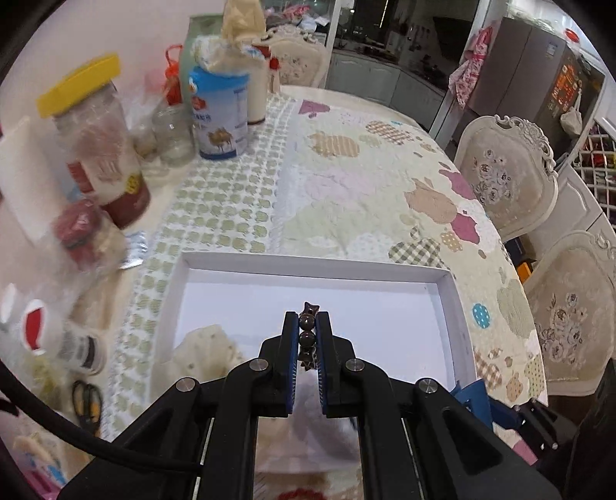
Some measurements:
[request] what is distance of pixel <201, 278> to the camera
Use cm.
[reply] 25.6 centimetres
[request] I'm trying to tell which is farther from the camera, pixel <318, 69> or pixel <419, 269>.
[reply] pixel <318, 69>
[request] At what distance from the camera does pixel <355, 274> appear? Use cm.
[reply] 27.6 centimetres
[request] What's the depth to pixel <206, 98>? Use cm.
[reply] 27.9 centimetres
[request] What's the depth of pixel <202, 360> in this frame? Use cm.
[reply] 17.3 centimetres
[request] Distance, pixel <318, 69> to pixel <202, 360>? Use cm.
[reply] 144.8 centimetres
